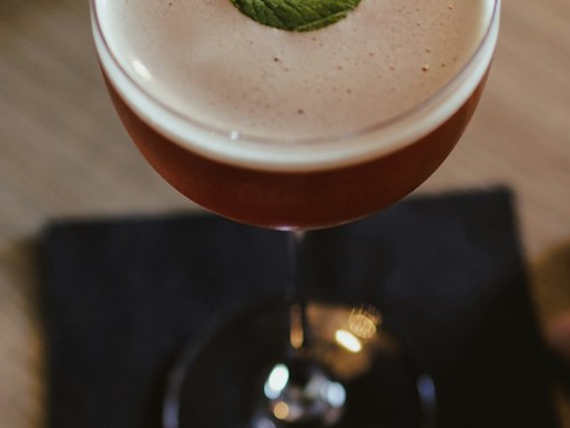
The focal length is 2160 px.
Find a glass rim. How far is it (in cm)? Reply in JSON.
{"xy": [312, 144], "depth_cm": 45.4}
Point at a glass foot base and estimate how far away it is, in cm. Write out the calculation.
Position in the image: (296, 417)
Opposite edges: (163, 420), (433, 417)
Span in pixels = √((433 − 163)² + (420 − 417)²) = 270 px
Real span ≈ 6.9 cm
Distance = focal length × real span ÷ span in pixels = 2160 × 6.9 ÷ 270 = 55.2 cm
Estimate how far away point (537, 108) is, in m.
0.601
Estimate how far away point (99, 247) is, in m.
0.579
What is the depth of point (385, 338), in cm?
56.7
